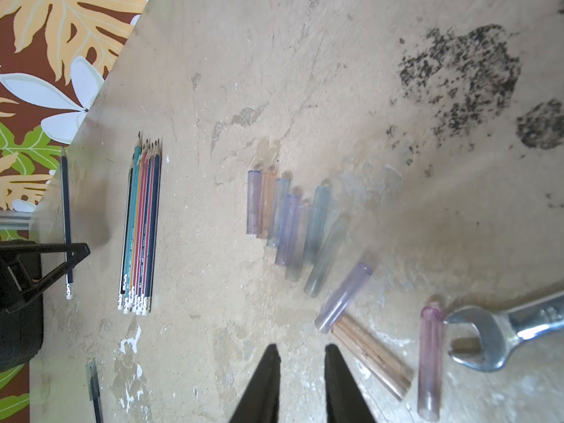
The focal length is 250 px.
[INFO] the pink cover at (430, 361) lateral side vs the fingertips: right
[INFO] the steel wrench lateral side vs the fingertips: right
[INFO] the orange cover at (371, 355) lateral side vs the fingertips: right
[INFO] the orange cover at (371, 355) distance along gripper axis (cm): 3.1
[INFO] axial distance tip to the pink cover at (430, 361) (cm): 1.9
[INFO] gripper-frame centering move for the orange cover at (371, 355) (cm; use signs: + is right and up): 4.0, -4.0
